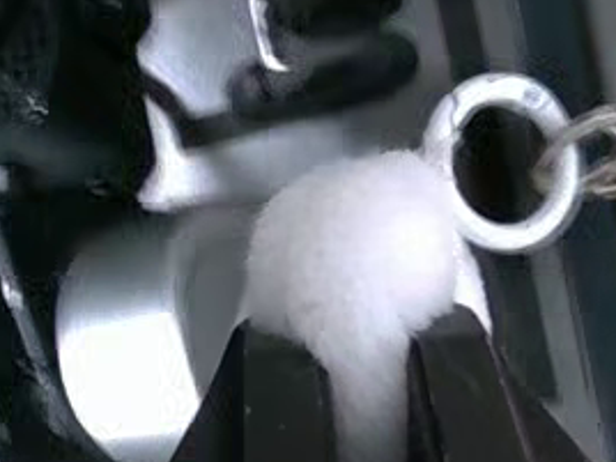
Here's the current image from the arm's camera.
Q: Quick one: depth of the spot at pixel <465, 412>, in mm? Tell me briefly.
A: 72 millimeters.
Q: Depth to the spot at pixel <364, 343>, please. Measure in mm. Tell me briefly.
A: Depth: 79 millimeters.
Q: Measure how far the spot at pixel <417, 272> and the spot at pixel <465, 412> are from each other. Measure in mm. Tell me briefly.
A: Approximately 15 millimeters.
Q: How far off is the spot at pixel <488, 407> from whoever took this picture, in mm? Tell me briefly.
A: Approximately 73 millimeters.
Q: How far from the camera would you say the spot at pixel <12, 79> is, in mm? Tell me briefly.
A: 186 millimeters.
